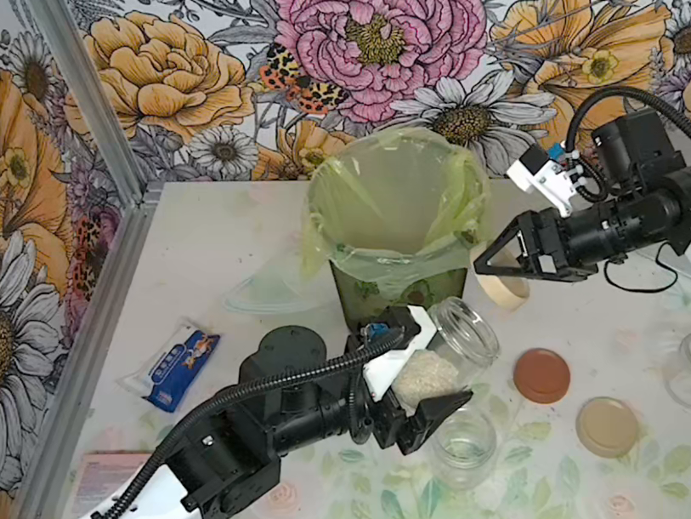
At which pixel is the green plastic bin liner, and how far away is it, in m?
(400, 210), 0.938 m
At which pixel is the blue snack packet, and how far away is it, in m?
(168, 372), 0.951 m
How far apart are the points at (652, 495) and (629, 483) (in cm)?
3.3
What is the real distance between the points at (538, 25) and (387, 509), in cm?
75.2
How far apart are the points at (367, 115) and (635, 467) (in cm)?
71.5
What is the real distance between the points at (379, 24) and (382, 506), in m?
0.714
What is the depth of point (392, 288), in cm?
80.9
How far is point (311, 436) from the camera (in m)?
0.586
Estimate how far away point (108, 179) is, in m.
1.188
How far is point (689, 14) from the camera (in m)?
1.015
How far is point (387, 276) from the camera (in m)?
0.793
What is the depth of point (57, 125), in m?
1.021
